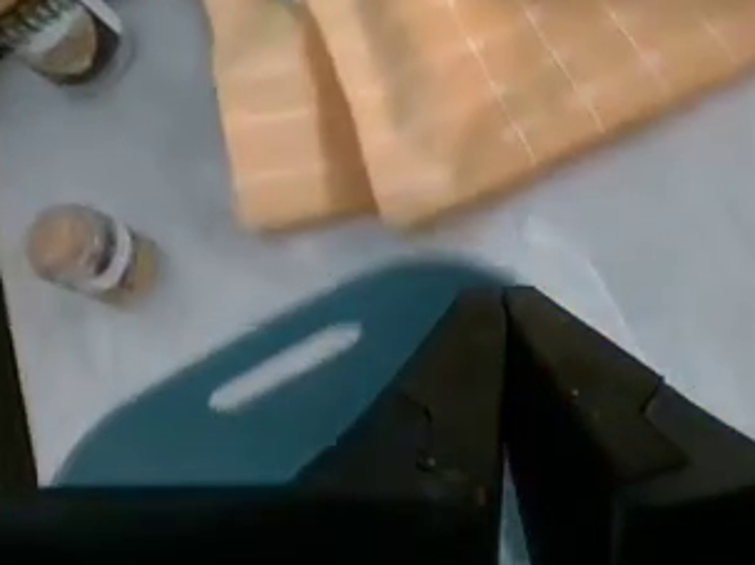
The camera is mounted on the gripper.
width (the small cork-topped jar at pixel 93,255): 4.0 cm
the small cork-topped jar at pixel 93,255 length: 6.5 cm
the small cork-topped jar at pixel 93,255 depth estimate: 38.2 cm
